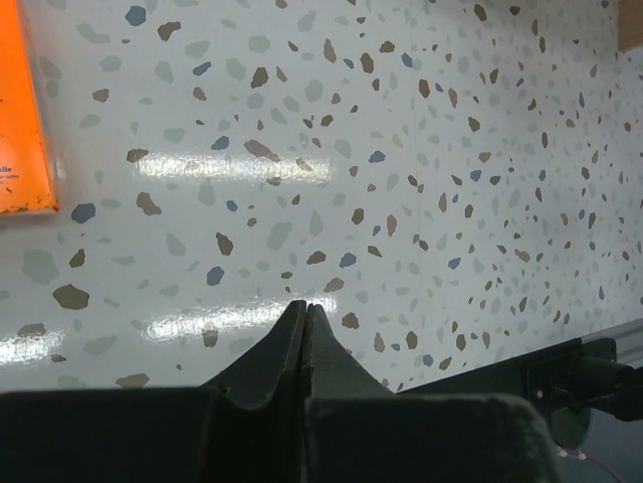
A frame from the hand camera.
**Question:** Looking at this photo, is point (100, 322) farther from the camera than point (345, 173)? Return a boolean.
**Answer:** False

**Question:** Estimate the real-world distance between point (345, 173) and point (539, 401). (in millimeters)
**Answer:** 379 mm.

**Question:** Work out how far point (547, 456) is from the camera's viewpoint. (in millimeters)
**Answer:** 31 mm.

**Question:** If I drew a straight line from point (547, 456) to point (384, 345), how long would it be? (in millimeters)
**Answer:** 364 mm.

**Question:** closer to camera: point (374, 88) or point (130, 234)?
**Answer:** Point (130, 234).

